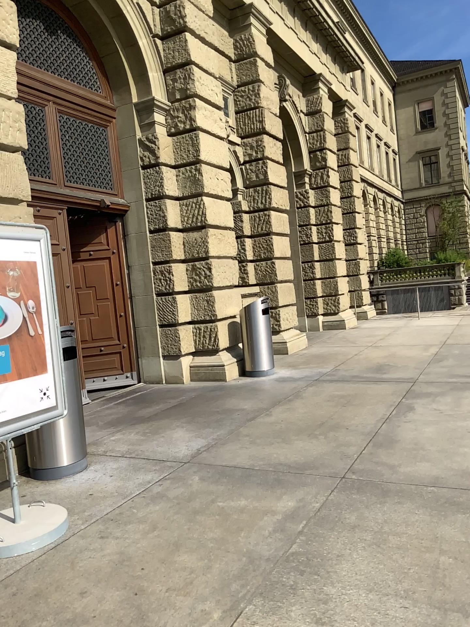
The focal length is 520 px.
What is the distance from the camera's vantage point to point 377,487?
362 cm

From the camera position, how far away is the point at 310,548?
2912 mm

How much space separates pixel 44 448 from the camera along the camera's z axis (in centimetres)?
434

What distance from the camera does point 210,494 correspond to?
3.72 metres

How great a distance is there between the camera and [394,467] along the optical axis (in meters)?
3.88

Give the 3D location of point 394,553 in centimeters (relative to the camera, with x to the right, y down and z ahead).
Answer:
(86, 132, 280)

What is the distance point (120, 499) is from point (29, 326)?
1.41 m

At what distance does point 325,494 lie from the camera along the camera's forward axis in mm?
3584

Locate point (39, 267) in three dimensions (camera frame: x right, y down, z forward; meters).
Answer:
(-1.34, -0.27, 3.58)

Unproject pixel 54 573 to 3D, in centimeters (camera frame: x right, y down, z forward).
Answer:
(-99, 146, 287)

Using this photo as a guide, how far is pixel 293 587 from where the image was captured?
2.55m

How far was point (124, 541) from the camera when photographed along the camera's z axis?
3166 mm

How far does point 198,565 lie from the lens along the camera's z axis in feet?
9.25

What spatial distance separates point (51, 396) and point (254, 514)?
1.63m
